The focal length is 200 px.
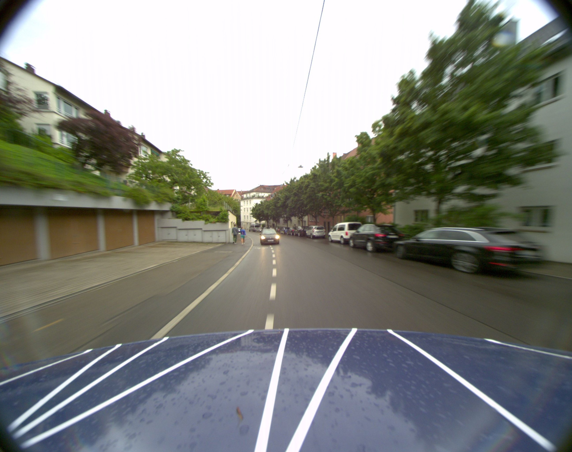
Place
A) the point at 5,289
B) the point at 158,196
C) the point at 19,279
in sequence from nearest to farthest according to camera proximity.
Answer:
the point at 5,289 → the point at 19,279 → the point at 158,196

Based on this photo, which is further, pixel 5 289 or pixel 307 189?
pixel 307 189

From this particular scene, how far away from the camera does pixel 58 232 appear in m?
8.86

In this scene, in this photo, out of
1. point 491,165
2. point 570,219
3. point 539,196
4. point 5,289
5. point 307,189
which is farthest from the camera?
point 307,189

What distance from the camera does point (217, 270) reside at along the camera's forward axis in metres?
7.82

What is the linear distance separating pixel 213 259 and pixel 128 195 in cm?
729

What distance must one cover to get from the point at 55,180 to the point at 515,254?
15.3m

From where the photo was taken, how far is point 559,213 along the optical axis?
28.2 ft

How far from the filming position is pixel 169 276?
6.65 m

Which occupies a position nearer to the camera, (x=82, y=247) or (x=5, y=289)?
(x=5, y=289)

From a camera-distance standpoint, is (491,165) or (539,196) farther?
(539,196)

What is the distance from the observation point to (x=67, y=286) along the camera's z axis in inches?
217

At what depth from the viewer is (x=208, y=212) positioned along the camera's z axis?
18.8 m

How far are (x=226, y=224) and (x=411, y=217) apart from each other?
16.4 meters

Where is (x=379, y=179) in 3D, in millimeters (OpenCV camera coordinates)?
(6925, -3659, 15077)

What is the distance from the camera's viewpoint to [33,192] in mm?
7126

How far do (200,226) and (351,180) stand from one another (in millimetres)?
13351

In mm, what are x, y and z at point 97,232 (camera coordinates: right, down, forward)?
(-10325, 231, 10947)

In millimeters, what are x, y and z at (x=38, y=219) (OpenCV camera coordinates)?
(-9932, -354, 8026)

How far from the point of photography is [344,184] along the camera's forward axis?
52.6 ft

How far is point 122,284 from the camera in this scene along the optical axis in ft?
19.0

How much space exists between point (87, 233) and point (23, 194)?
3879 mm

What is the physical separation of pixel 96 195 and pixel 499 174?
56.4 ft
